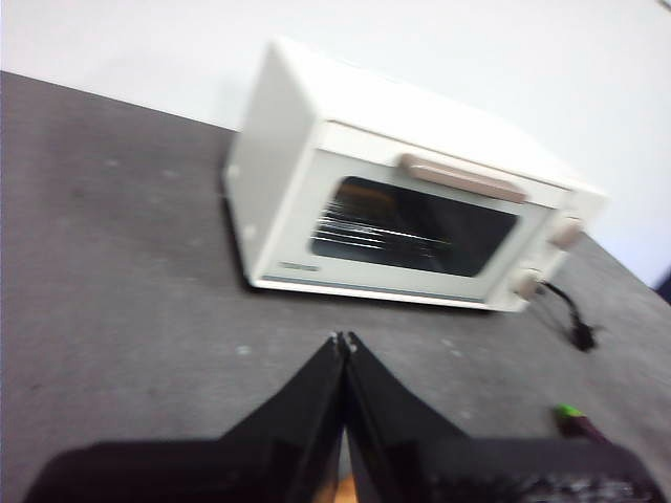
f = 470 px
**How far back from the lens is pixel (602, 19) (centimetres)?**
Approximately 84.5 centimetres.

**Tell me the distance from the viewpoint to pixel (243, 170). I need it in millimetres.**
Approximately 509 millimetres.

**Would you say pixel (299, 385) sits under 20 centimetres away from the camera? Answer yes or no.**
Yes.

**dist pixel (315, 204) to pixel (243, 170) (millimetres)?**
Approximately 137 millimetres.

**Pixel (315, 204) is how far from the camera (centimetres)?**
Approximately 41.0 centimetres.

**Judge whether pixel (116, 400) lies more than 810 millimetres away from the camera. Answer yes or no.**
No.

